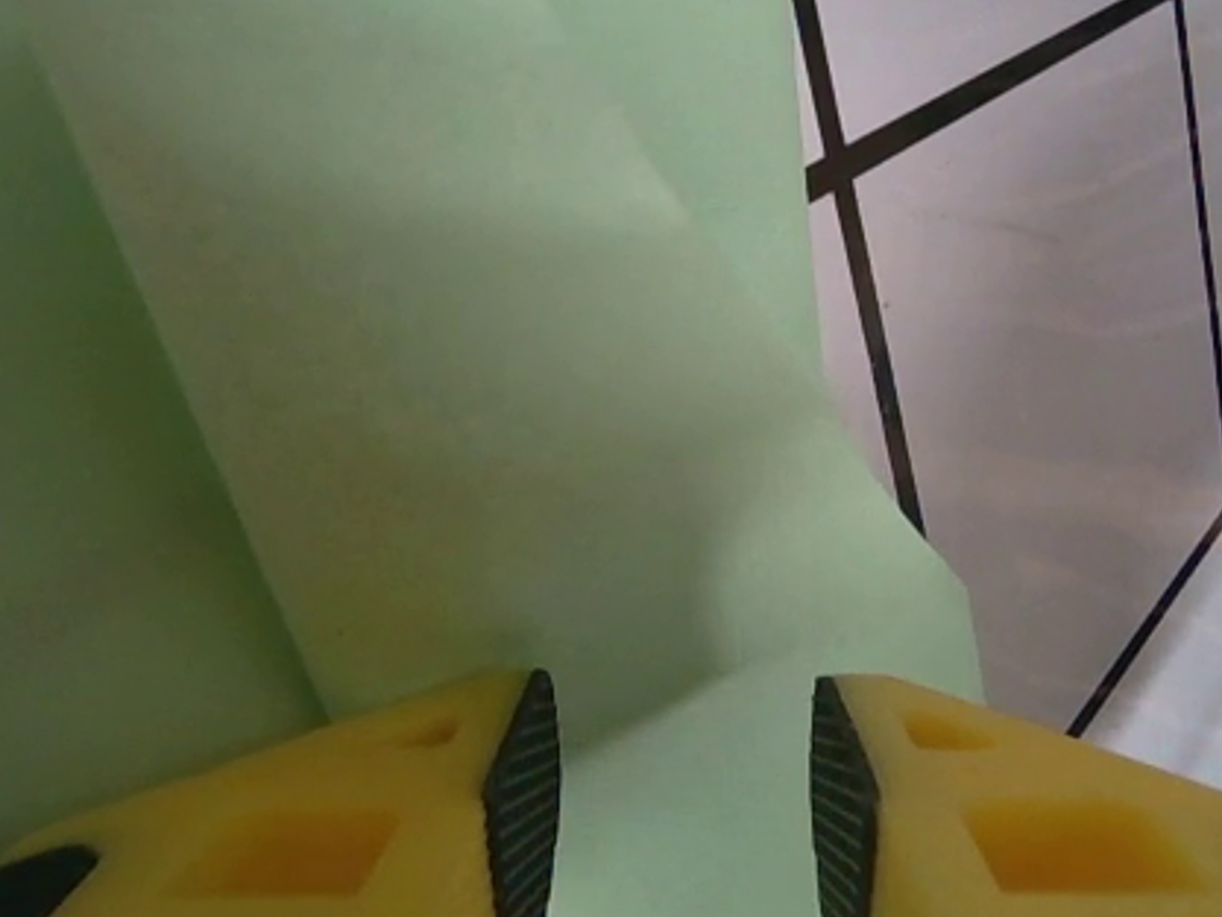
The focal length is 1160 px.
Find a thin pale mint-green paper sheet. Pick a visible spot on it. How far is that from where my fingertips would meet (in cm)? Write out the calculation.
Where the fingertips would meet: at (683, 724), depth ≈ 9.4 cm
Thin pale mint-green paper sheet: at (511, 429), depth ≈ 9.2 cm
Ahead = object depth - fingertip depth = 9.2 - 9.4 = -0.2 cm
Right of the fingertips ≈ -1.4 cm
Down from the fingertips ≈ -2.4 cm
Distance = sqrt(ahead^2 + right^2 + down^2) = sqrt((-0.2)^2 + (-1.4)^2 + (-2.4)^2) = 2.8 cm
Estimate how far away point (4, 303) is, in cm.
7.0
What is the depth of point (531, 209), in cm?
9.1
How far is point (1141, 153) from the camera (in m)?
0.187
